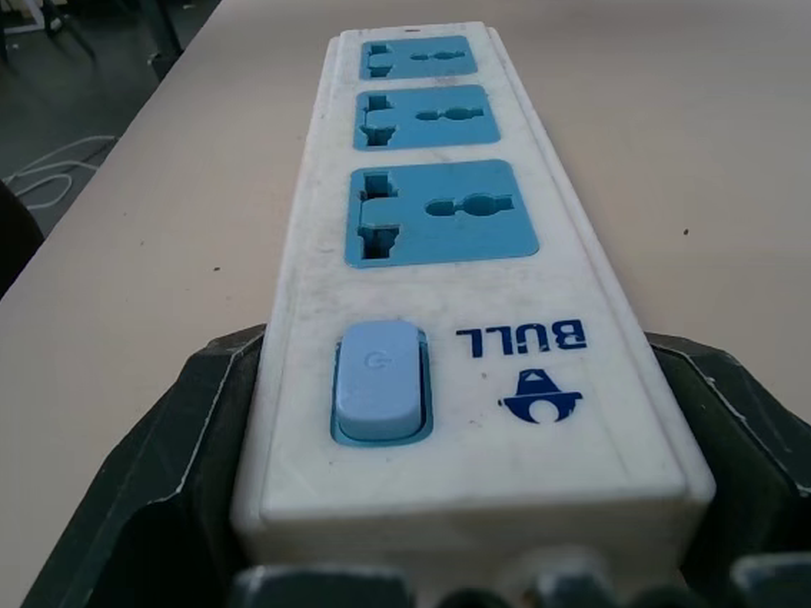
Width of the blue switch at <378, 398> please.

0.011m.

How far is it from the blue switch at <378, 398> over to the power strip at <468, 415>?

0.011m.

